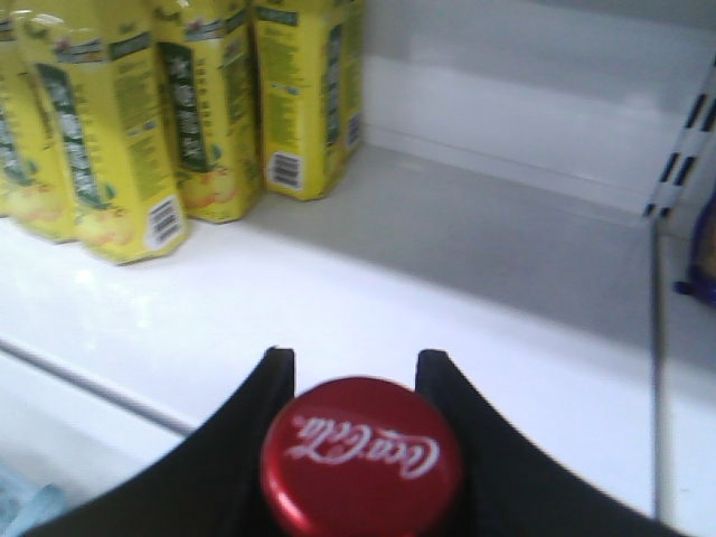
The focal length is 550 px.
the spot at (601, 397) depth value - 0.319 metres.
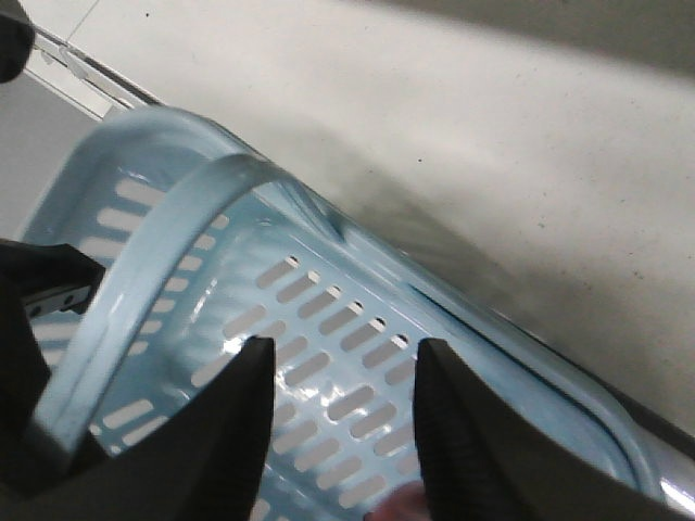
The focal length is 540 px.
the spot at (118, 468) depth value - 0.068 metres.
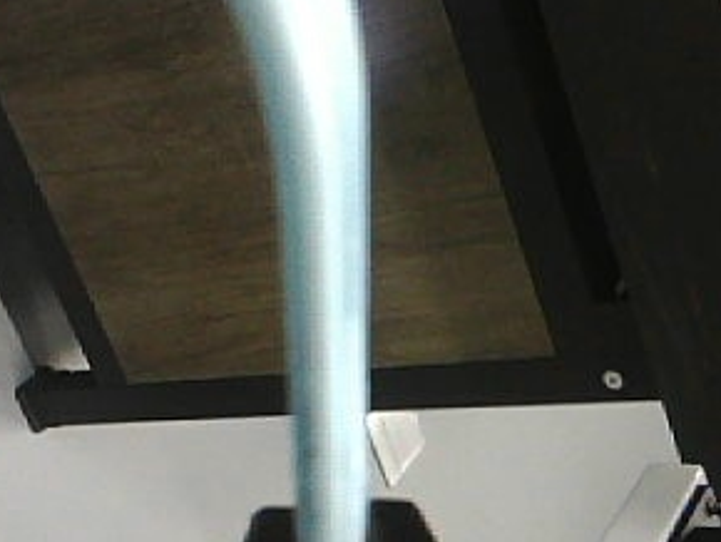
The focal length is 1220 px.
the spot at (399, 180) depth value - 0.887 metres.
